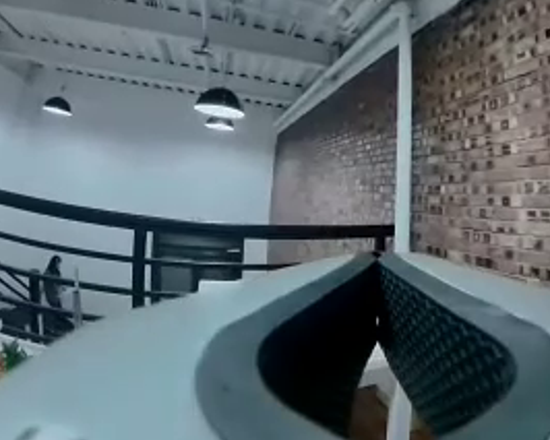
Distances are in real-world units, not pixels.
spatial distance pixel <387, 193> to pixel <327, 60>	2.08 m.
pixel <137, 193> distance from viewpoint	6.64 m.
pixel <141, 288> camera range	1.80 m.
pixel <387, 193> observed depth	2.23 m.
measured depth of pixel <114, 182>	6.52 m.
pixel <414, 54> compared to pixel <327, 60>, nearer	Pixel <414, 54>.
